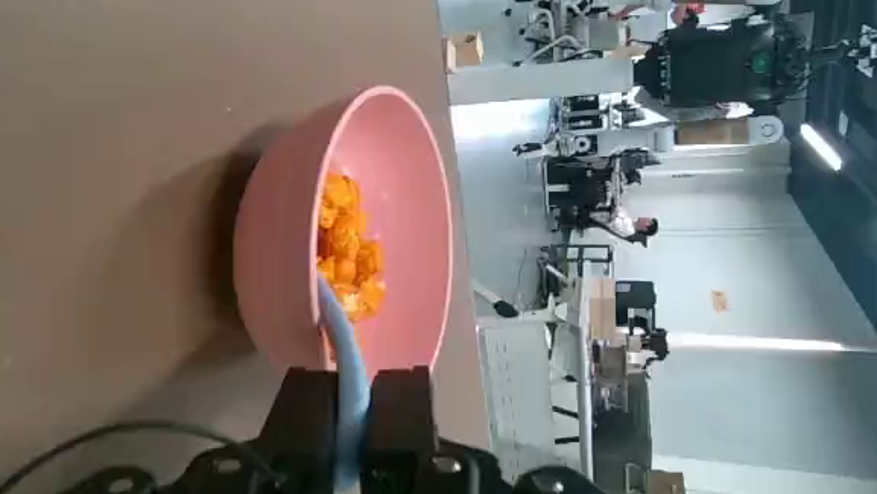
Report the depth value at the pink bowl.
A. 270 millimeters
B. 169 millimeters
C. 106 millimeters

A

